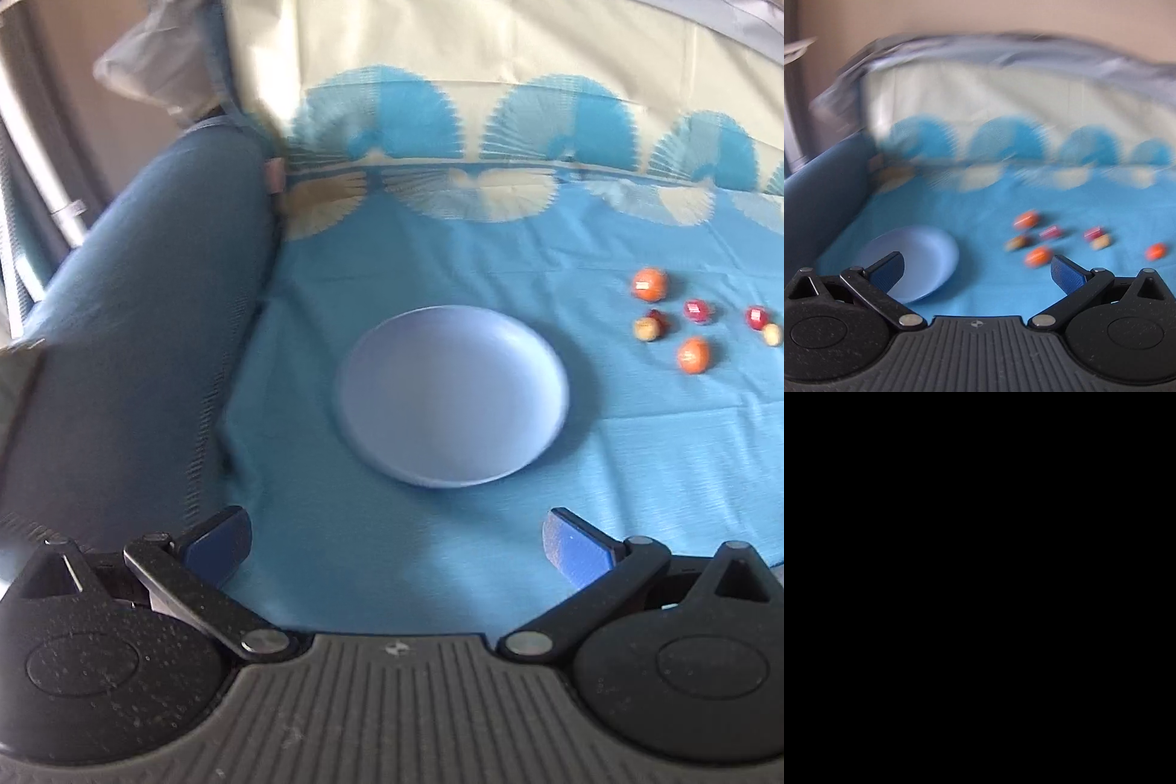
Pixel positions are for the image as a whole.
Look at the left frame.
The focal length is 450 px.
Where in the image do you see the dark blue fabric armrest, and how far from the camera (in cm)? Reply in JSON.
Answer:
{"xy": [160, 314], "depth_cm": 33.9}

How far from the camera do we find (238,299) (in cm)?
46.1

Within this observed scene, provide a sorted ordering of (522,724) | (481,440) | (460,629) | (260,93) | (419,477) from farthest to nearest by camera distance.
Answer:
(260,93)
(481,440)
(419,477)
(460,629)
(522,724)

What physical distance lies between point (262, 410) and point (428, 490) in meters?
0.173

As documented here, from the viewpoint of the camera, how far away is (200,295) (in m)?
0.392

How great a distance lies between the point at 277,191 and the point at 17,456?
52.3 cm

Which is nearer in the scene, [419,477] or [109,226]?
[419,477]

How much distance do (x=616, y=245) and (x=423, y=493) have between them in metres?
0.431

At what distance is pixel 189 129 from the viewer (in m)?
0.584

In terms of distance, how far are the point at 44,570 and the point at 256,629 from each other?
0.056 m

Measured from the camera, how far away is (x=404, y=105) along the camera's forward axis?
0.561m

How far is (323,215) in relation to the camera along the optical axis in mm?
629

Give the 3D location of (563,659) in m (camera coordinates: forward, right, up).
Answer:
(0.057, 0.027, -0.042)

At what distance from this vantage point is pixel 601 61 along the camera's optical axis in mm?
491

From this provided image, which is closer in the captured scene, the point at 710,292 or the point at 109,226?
the point at 109,226

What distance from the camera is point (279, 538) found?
0.327 metres

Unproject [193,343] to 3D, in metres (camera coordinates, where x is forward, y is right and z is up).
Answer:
(0.368, -0.175, 0.043)

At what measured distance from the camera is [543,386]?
39.0 cm
